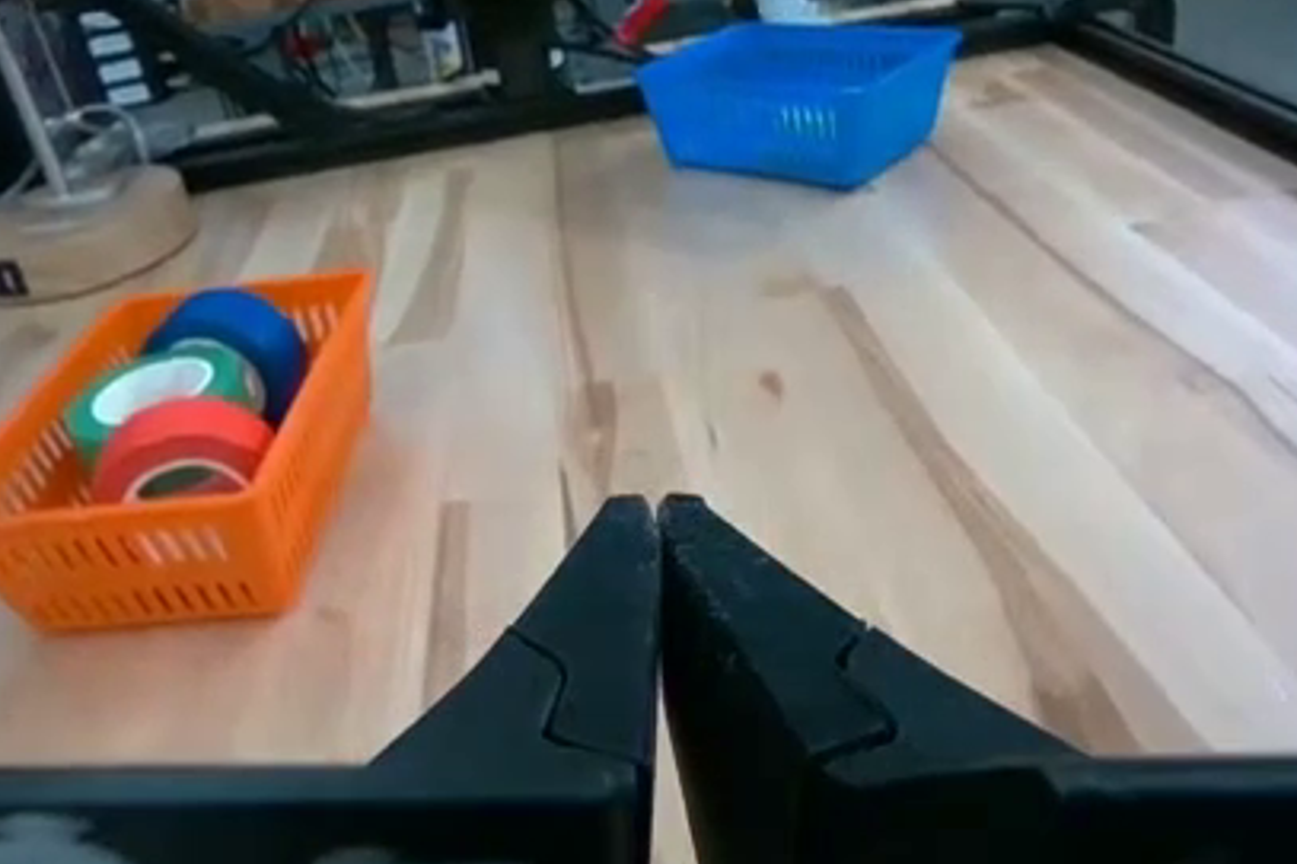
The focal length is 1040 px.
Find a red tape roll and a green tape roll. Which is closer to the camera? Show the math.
Red tape roll: at (186, 447), depth ≈ 31.1 cm
Green tape roll: at (202, 368), depth ≈ 37.1 cm
Depths: 31.1 < 37.1
Closer to the camera: red tape roll
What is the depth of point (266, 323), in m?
0.396
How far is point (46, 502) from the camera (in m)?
0.355
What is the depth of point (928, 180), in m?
0.539
